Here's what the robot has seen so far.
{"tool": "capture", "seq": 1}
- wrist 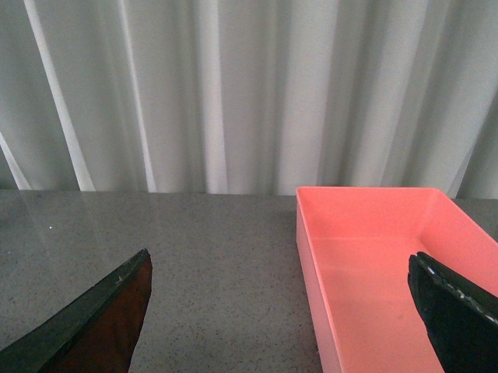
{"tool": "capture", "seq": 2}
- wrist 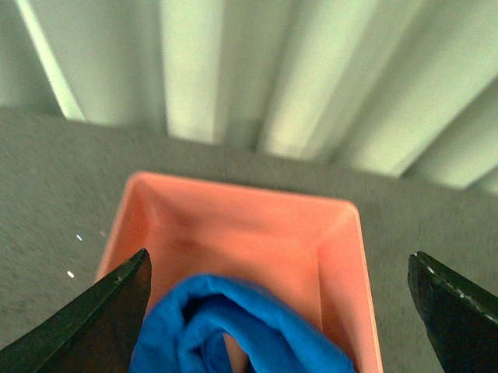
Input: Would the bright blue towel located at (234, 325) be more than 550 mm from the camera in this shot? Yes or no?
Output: No.
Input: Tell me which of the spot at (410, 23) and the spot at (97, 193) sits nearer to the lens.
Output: The spot at (410, 23).
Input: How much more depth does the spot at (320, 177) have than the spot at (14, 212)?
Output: 120 mm.
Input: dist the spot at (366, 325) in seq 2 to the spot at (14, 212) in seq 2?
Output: 430 mm.
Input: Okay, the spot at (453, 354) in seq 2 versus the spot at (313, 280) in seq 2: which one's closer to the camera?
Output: The spot at (453, 354) in seq 2.
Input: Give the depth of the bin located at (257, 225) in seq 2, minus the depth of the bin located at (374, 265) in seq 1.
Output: -110 mm.
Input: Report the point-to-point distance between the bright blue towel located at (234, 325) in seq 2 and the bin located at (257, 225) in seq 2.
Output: 151 mm.
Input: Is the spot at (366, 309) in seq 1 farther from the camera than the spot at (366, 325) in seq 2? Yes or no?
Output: Yes.
